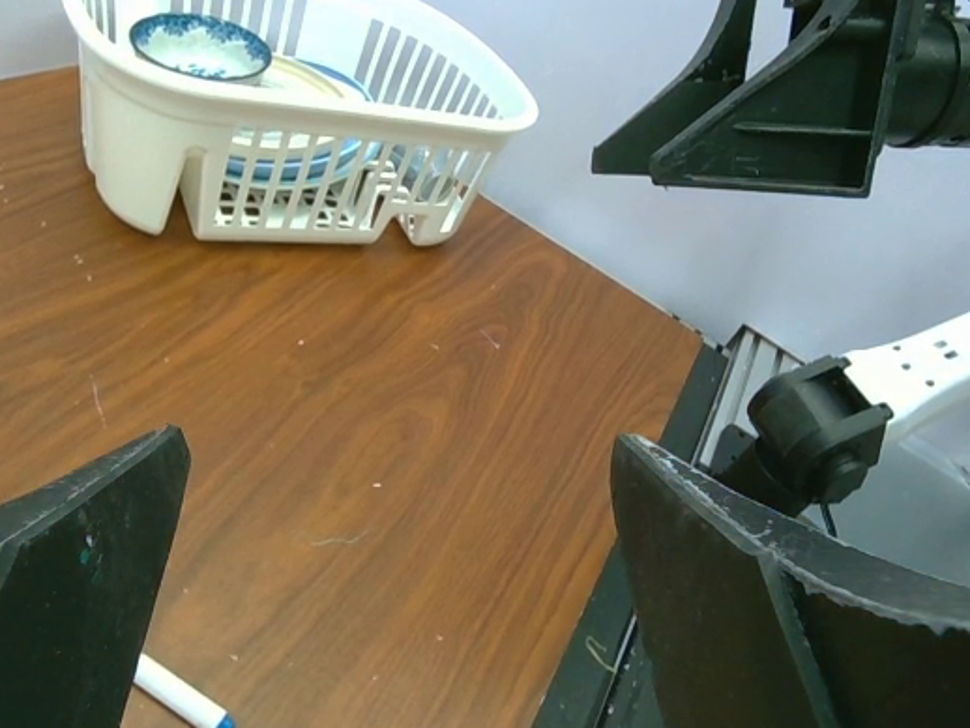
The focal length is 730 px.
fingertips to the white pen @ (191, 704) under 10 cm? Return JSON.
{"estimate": false}
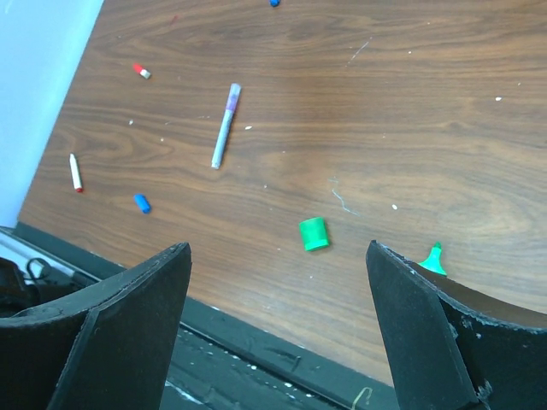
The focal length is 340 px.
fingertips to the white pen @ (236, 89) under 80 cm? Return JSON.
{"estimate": true}
